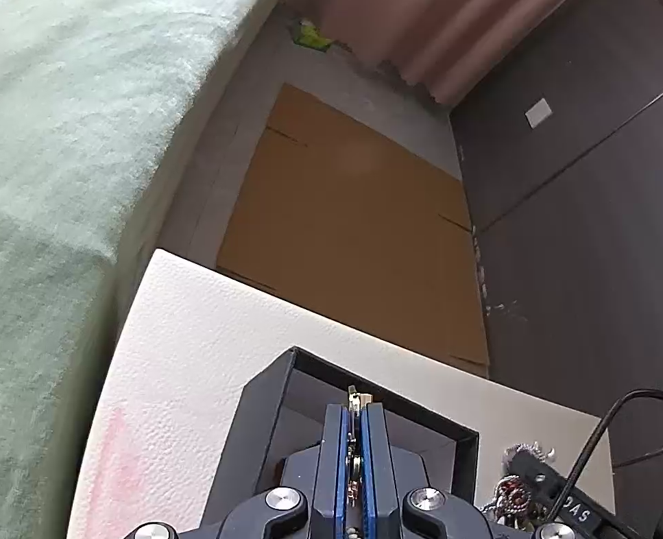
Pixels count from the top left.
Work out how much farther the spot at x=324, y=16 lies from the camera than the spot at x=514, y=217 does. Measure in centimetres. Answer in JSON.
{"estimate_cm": 19.0}
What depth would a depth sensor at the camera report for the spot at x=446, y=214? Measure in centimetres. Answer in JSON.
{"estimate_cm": 118.3}
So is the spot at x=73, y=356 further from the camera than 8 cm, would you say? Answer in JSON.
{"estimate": true}
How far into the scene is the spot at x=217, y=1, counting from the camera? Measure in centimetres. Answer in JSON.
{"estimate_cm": 37.9}
